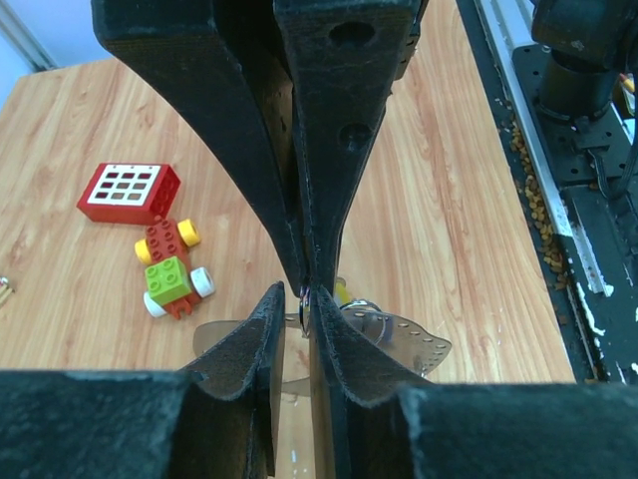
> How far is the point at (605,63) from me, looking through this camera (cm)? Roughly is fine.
35
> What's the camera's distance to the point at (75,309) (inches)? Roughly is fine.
17
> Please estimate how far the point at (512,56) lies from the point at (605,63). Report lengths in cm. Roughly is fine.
16
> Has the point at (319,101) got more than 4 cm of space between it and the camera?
Yes
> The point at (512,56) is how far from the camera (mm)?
501
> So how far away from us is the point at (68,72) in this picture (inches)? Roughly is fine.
27
